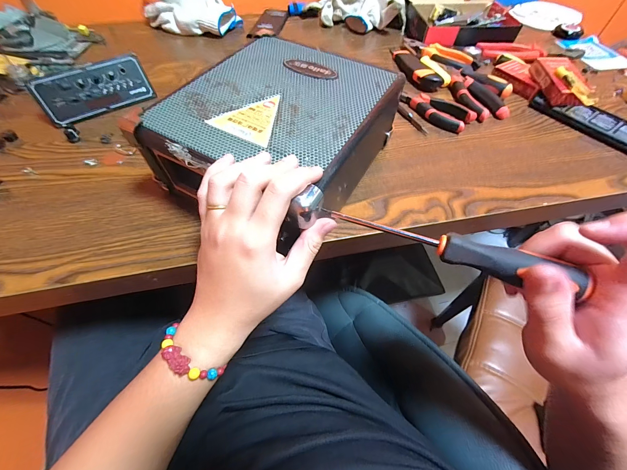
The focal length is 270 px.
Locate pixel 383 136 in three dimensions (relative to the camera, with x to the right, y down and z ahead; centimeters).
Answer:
(9.5, -13.4, 37.1)

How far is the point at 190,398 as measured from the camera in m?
0.220

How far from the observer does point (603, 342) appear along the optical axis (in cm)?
16.7

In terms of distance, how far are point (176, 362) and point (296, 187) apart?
0.545ft

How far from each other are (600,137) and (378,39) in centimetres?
44.6

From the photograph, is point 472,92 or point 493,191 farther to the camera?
point 472,92

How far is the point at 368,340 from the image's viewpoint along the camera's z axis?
0.443 m

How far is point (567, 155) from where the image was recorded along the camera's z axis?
0.388 meters

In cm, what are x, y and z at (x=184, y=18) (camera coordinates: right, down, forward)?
(-26.9, -45.1, 57.1)

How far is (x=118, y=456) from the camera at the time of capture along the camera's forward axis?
8.19 inches

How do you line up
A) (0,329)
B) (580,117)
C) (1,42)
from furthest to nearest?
(0,329), (1,42), (580,117)

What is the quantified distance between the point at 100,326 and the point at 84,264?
7.49 inches

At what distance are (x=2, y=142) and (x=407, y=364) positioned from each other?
0.645m

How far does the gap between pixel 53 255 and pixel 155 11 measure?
1.888ft

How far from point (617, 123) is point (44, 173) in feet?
2.634

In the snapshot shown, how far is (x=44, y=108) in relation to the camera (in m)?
0.388

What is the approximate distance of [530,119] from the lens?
436 mm

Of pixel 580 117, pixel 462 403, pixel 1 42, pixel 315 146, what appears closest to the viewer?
pixel 315 146

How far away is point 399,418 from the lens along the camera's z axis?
0.318 m

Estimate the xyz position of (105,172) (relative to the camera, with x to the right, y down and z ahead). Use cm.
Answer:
(-27.0, -8.1, 35.6)

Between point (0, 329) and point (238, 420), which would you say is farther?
point (0, 329)

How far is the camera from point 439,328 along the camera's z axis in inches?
37.69
